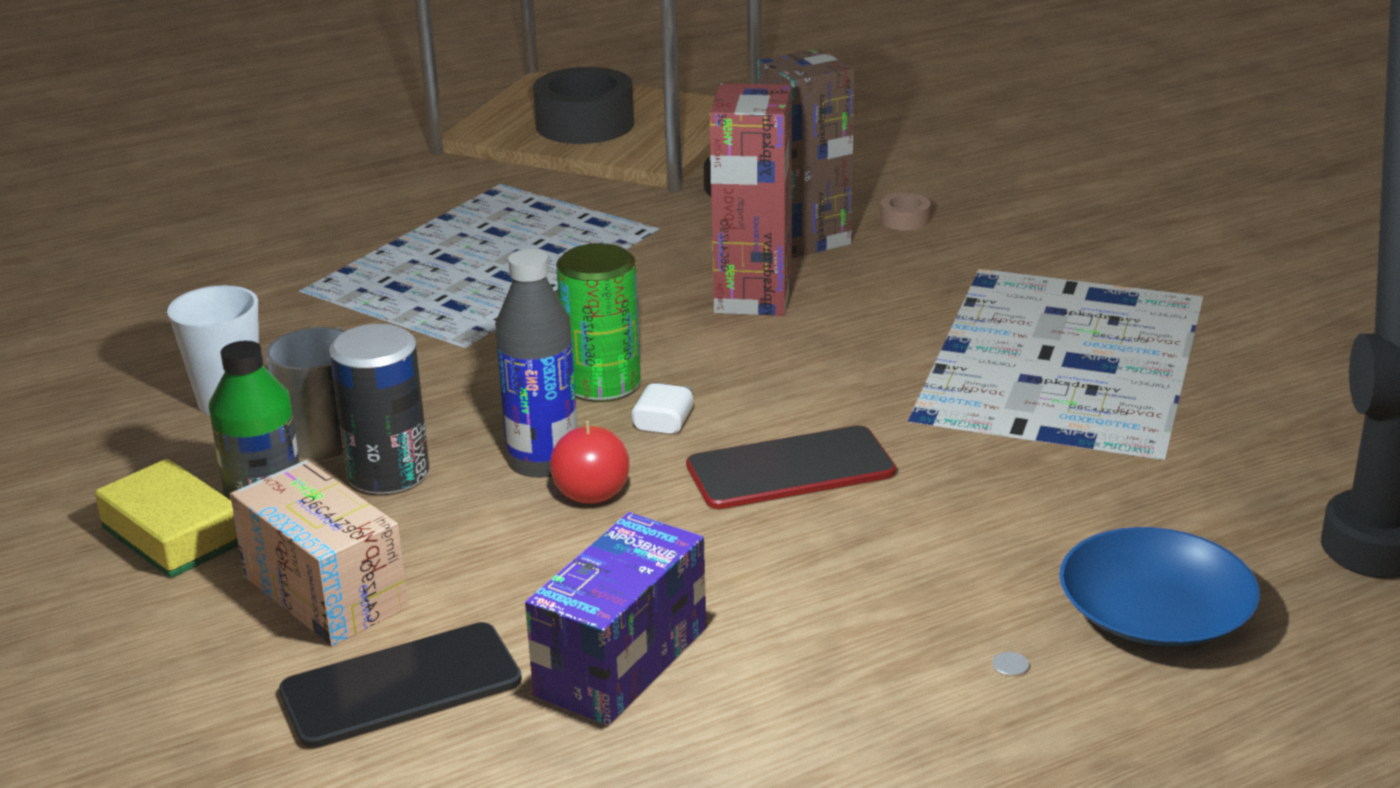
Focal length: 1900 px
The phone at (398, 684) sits 1.28 m from the camera.
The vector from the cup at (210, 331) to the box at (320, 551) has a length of 0.33 m.
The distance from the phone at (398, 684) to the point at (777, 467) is 0.37 m.
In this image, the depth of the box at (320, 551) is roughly 1.30 m.
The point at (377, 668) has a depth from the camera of 1.30 m.
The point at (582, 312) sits 1.57 m from the camera.
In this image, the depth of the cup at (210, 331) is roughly 1.56 m.
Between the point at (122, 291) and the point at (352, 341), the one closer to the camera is the point at (352, 341).
